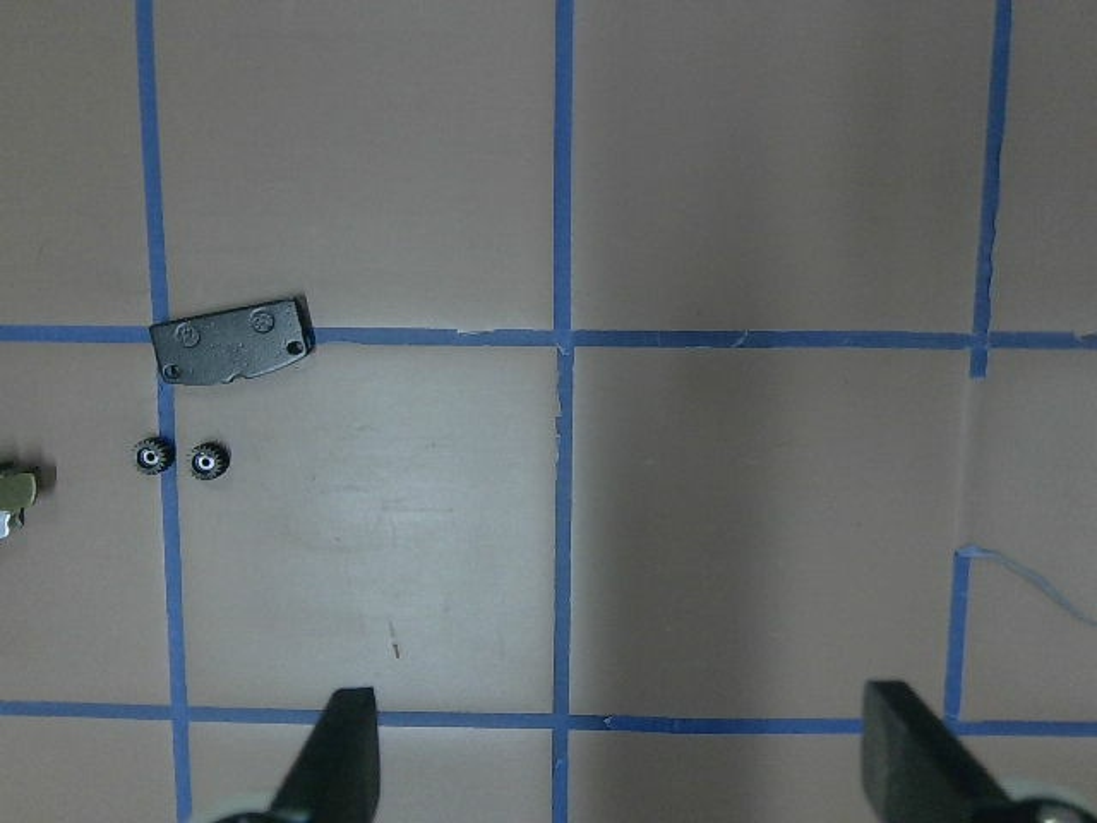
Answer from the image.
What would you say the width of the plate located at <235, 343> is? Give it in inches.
1.6 inches
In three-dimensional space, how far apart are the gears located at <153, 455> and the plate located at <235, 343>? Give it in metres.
0.086 metres
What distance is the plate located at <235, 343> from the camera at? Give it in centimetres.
46.4 centimetres
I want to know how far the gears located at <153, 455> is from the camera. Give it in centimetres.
47.7 centimetres
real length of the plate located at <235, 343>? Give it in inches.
3.6 inches
